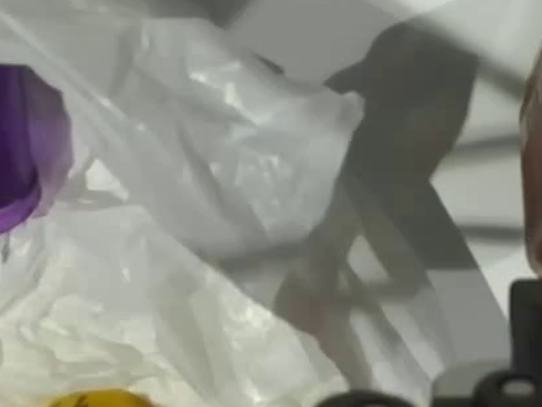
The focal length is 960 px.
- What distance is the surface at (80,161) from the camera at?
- The camera is 10.9 inches from the surface at (80,161).
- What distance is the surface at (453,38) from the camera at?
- The camera is 9.9 inches from the surface at (453,38).
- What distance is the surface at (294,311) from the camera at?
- The camera is 7.9 inches from the surface at (294,311).
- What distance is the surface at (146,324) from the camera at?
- The camera is 11.1 inches from the surface at (146,324).
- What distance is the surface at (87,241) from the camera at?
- The camera is 10.8 inches from the surface at (87,241).
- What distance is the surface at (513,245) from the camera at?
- The camera is 10.8 inches from the surface at (513,245).
